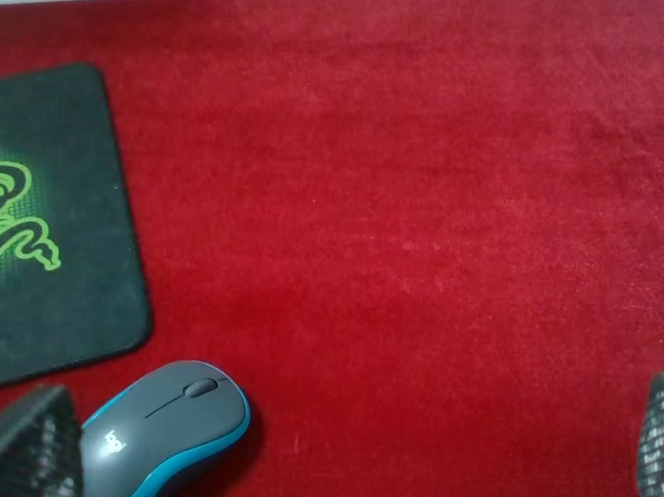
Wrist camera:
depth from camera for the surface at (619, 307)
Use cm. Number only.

42.6

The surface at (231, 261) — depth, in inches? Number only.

18.0

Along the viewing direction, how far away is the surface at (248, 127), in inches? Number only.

21.0

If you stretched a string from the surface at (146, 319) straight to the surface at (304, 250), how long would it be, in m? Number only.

0.103

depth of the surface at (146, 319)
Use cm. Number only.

42.9

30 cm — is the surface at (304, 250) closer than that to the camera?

No

